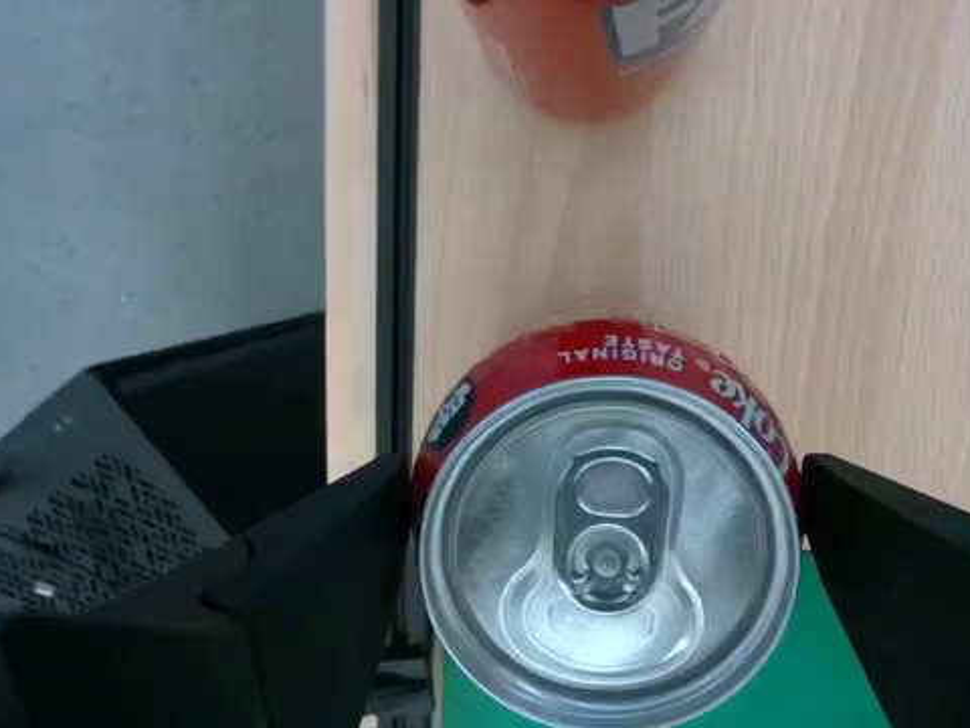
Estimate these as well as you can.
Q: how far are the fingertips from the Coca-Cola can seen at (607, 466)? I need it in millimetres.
19 mm
